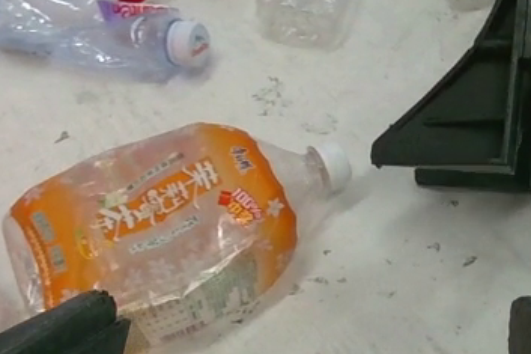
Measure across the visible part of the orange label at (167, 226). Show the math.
Real size ≈ 13.5 cm
Endpoints: (37, 267), (282, 191)
Size in pixels = sqrt((282 - 37)^2 + (267 - 191)^2) = 257 px
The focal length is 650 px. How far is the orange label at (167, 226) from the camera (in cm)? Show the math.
Distance from the camera = focal length * real size / size in pixels = 650 * 13.5 / 257 = 34.1 cm
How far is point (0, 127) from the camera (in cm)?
46.9
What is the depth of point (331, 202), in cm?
44.0
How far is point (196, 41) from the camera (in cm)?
46.7
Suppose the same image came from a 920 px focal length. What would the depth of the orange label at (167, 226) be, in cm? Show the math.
Distance from the camera = focal length * real size / size in pixels = 920 * 13.5 / 257 = 48.3 cm
